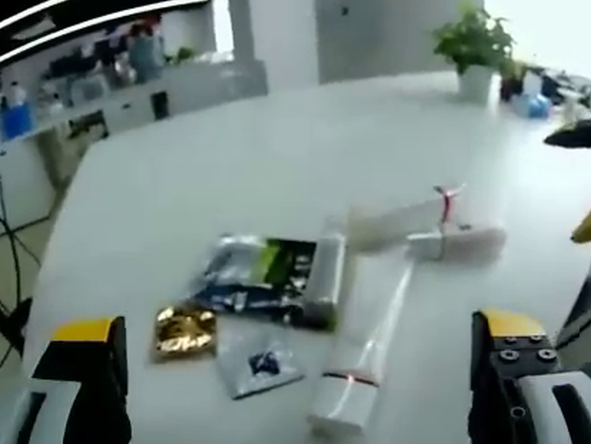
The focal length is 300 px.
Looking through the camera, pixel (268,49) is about 245.4 centimetres away.
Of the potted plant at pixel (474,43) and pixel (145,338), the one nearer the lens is pixel (145,338).
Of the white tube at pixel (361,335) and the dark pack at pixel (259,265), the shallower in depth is the white tube.
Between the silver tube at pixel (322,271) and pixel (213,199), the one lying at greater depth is pixel (213,199).
